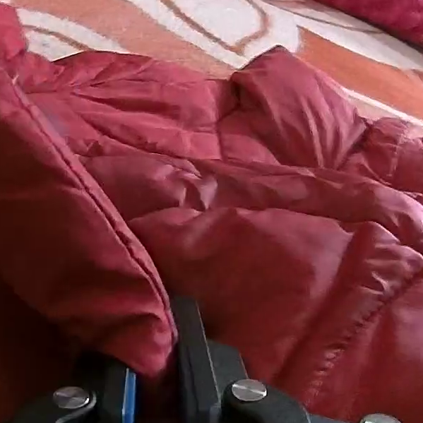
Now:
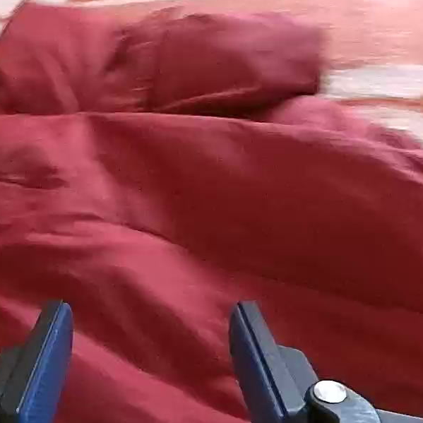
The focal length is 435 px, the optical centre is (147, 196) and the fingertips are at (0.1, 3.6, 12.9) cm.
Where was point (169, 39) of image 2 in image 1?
[410, 151]
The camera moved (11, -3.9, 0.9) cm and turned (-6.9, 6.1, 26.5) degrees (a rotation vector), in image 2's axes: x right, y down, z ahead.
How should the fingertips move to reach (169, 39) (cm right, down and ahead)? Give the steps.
In image 1: (410, 151)
Lens distortion: too large to triangulate
Estimated depth ≈ 27.6 cm
Right of the camera ≈ 1.5 cm
Down from the camera ≈ -10.4 cm
Offset = (right, down, depth) − fingertips = (1.5, -10.4, 27.6) − (0.1, 3.6, 12.9) = (1.4, -14.0, 14.7) cm
If I closed now, would that point be between the fingertips? no
